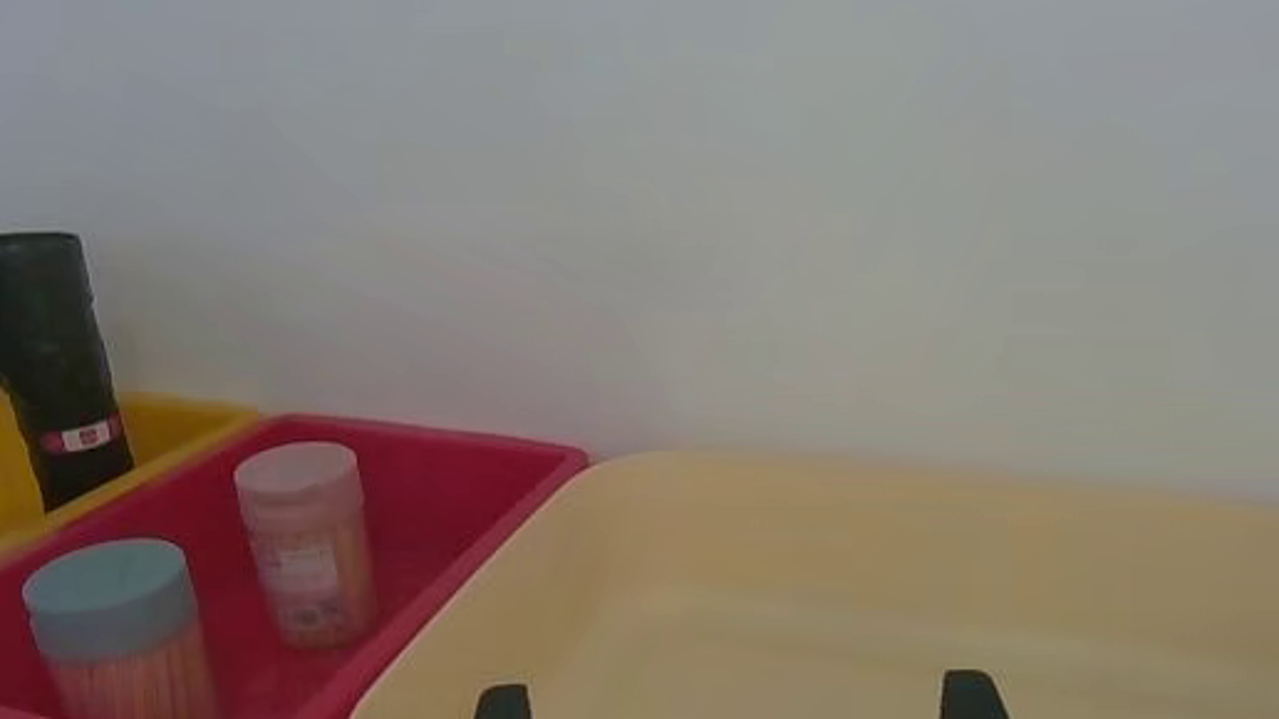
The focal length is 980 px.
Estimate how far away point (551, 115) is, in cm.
41.0
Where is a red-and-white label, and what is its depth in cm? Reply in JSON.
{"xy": [95, 435], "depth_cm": 45.9}
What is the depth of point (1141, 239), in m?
0.37
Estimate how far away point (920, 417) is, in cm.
41.7
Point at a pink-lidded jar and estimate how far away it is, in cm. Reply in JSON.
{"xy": [301, 492], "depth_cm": 39.1}
